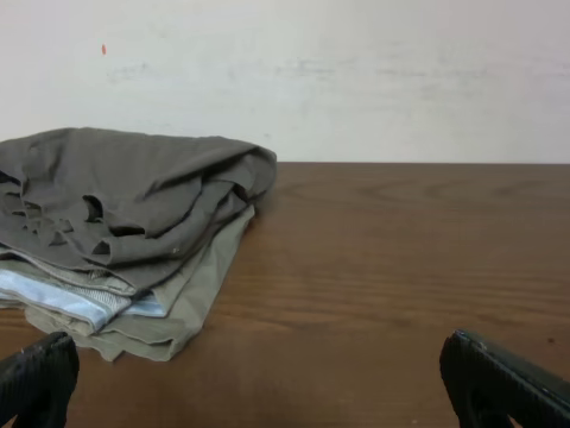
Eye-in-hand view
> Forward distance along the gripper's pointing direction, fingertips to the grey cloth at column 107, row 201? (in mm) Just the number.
209
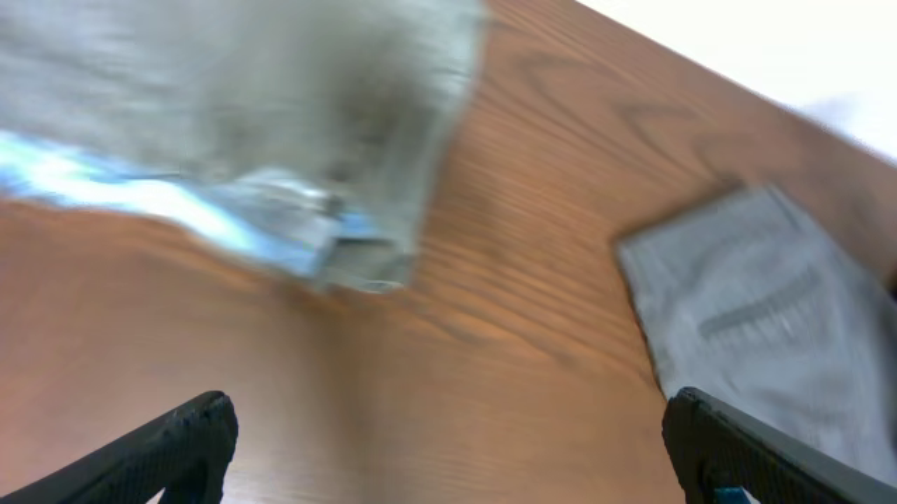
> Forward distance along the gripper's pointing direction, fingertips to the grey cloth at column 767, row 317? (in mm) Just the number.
258
